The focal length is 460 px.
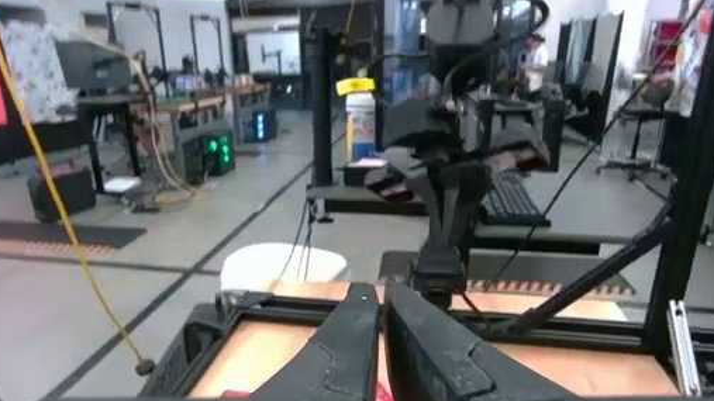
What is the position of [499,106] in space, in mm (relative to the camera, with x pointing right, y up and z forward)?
(125, 83, 412)

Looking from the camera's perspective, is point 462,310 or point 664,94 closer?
point 462,310

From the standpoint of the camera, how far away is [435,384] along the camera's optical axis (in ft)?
0.21

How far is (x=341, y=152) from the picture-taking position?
4.567ft

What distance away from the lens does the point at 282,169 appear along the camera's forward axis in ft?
17.40

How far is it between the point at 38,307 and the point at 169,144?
2.44 m

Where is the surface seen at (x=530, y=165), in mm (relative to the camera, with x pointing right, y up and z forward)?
(158, 32, 423)

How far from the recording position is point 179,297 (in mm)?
2570

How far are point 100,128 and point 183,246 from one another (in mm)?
2074

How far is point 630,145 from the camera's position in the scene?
5.21m

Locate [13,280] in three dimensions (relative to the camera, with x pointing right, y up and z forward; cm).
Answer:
(-215.7, -50.1, 274.1)

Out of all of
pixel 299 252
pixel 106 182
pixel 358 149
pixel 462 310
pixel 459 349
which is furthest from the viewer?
pixel 106 182

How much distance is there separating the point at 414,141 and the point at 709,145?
1.604ft

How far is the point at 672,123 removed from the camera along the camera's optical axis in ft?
15.43

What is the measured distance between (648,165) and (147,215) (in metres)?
5.10

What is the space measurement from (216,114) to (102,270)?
2.92 m

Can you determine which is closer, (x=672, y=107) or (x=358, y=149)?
(x=358, y=149)

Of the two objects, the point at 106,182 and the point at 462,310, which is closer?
the point at 462,310

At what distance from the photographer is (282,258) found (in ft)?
5.13

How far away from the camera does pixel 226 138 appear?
5.13m

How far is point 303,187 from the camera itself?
15.317 ft

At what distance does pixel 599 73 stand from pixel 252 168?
4.23 metres

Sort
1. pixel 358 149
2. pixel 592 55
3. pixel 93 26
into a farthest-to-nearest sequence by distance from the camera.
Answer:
pixel 592 55 → pixel 93 26 → pixel 358 149
